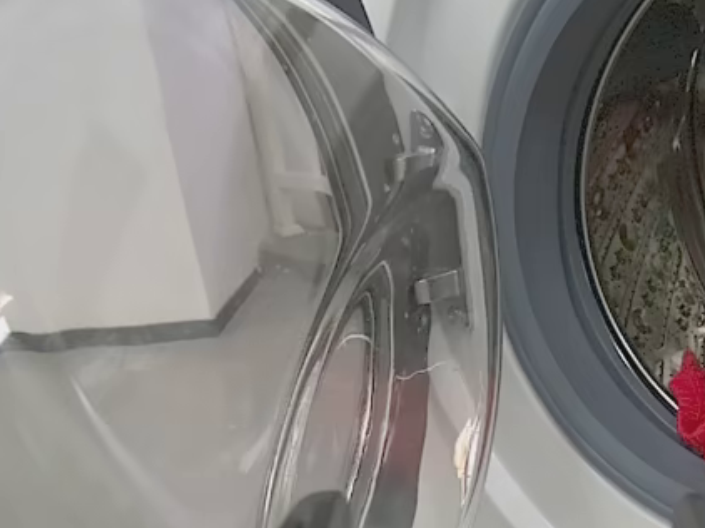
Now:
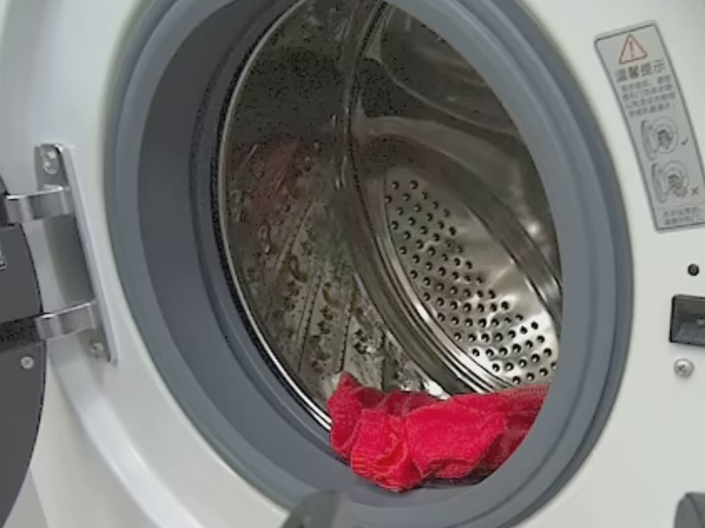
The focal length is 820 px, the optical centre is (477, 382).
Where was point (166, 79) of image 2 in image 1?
[564, 22]
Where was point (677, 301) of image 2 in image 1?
out of view
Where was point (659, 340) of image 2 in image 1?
out of view
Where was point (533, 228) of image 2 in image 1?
out of view
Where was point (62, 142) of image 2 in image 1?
[440, 93]
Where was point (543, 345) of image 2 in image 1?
out of view
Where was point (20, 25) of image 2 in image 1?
out of view
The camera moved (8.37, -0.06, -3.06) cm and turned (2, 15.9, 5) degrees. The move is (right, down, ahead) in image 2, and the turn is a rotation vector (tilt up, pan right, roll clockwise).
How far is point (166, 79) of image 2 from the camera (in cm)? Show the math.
Same point in image 1: (564, 22)
Lens distortion: small
Without the rotation = (564, 22) rotated by (-2, -15.9, -5) degrees = (305, 55)
Shift in x = 305 - 166 = 139 px
Pixels from centre = 305 - 477 = -172 px
Depth = (focal length · move right - pixels from centre · move ahead) / shift = (820 · 8.37 - (-172) · (-3.06)) / 139 = (6863.4 - 526.32) / 139 = 6337.08 / 139 = 45.6 cm
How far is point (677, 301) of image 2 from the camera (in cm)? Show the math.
Same point in image 1: out of view, so can't triangulate
Estimated depth ≈ 35.3 cm
